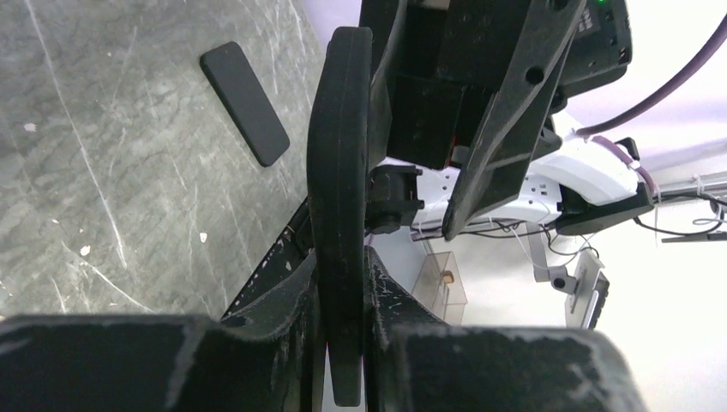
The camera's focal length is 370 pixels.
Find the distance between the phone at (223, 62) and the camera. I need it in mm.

428

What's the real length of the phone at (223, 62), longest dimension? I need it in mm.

146

